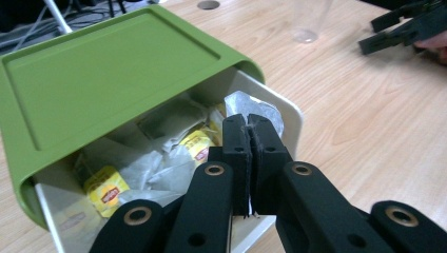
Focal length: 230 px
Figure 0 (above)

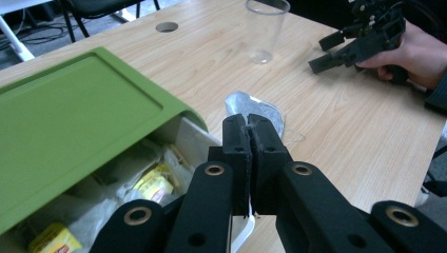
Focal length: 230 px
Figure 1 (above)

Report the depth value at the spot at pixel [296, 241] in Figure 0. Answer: The camera's distance to the spot at pixel [296, 241] in Figure 0 comes out to 2.6 inches.
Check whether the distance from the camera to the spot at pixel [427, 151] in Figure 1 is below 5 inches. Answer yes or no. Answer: No
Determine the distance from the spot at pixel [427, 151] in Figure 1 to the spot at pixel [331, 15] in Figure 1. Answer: distance from the spot at pixel [427, 151] in Figure 1 to the spot at pixel [331, 15] in Figure 1 is roughly 46.7 inches
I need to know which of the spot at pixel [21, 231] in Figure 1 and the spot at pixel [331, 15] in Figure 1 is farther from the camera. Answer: Of the spot at pixel [21, 231] in Figure 1 and the spot at pixel [331, 15] in Figure 1, the more distant from the viewpoint is the spot at pixel [331, 15] in Figure 1.
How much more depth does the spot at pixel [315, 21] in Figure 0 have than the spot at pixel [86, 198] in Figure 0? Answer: Along the optical axis, the spot at pixel [315, 21] in Figure 0 is offset behind the spot at pixel [86, 198] in Figure 0 by 7.9 inches.
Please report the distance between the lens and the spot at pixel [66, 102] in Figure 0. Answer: The range from the camera to the spot at pixel [66, 102] in Figure 0 is 5.3 inches.
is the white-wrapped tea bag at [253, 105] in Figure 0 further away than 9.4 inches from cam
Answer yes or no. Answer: No
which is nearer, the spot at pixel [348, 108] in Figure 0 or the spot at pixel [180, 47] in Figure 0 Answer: Of the spot at pixel [348, 108] in Figure 0 and the spot at pixel [180, 47] in Figure 0, the shallower in depth is the spot at pixel [180, 47] in Figure 0.
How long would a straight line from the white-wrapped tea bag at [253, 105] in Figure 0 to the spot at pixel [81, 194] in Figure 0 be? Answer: The distance of the white-wrapped tea bag at [253, 105] in Figure 0 from the spot at pixel [81, 194] in Figure 0 is about 5.2 inches.
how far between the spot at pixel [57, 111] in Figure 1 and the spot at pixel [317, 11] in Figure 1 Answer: The distance from the spot at pixel [57, 111] in Figure 1 to the spot at pixel [317, 11] in Figure 1 is 57.0 inches.
